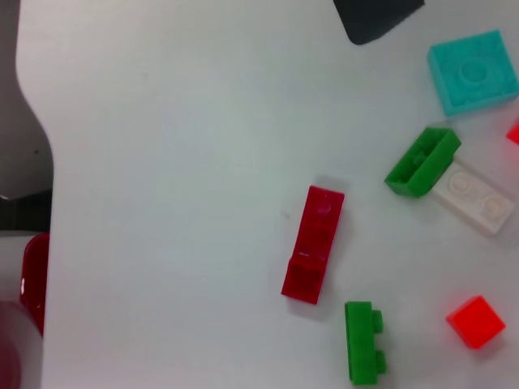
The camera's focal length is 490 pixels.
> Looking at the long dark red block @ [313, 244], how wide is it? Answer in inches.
0.6 inches.
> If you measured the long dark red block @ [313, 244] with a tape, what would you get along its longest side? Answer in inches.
1.9 inches.
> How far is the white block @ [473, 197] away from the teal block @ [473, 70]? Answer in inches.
2.3 inches.
